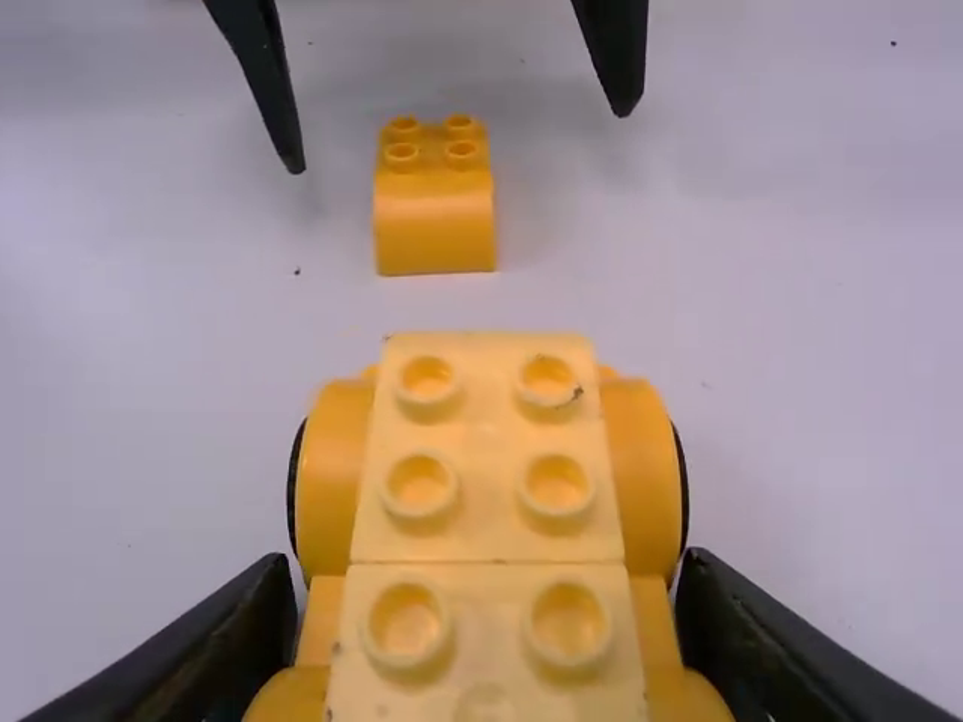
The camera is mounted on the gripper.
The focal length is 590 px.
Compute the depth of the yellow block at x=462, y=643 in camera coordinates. 2.5 in or so.
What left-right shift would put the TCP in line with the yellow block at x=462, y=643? 0.1 in left.
